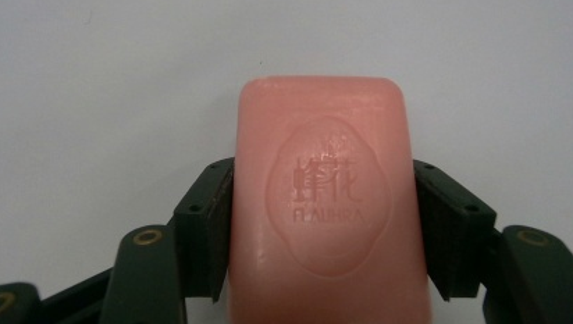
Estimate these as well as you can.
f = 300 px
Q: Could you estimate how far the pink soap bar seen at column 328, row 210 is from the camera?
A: 7.1 cm
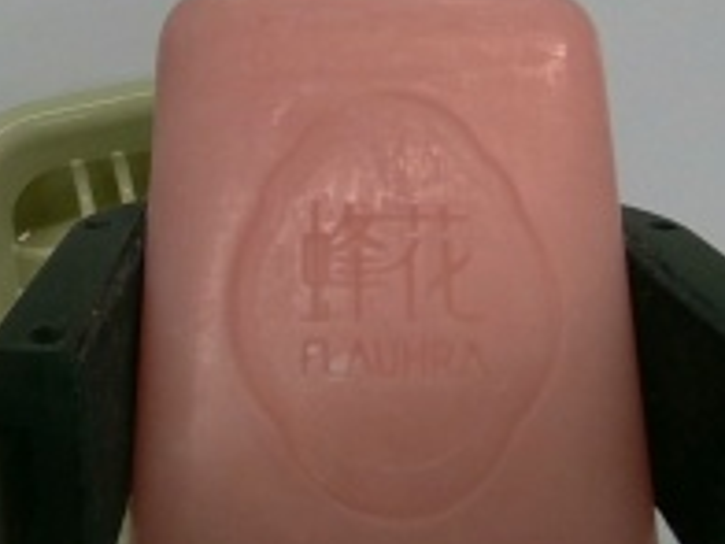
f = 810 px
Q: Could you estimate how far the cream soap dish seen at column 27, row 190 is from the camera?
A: 16.0 cm
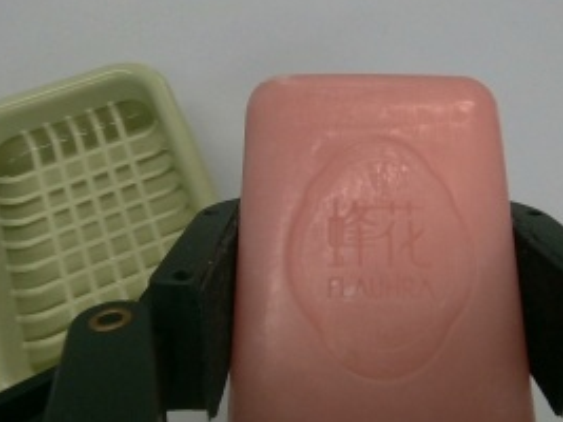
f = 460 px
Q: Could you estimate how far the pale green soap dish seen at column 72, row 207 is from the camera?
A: 18.5 cm
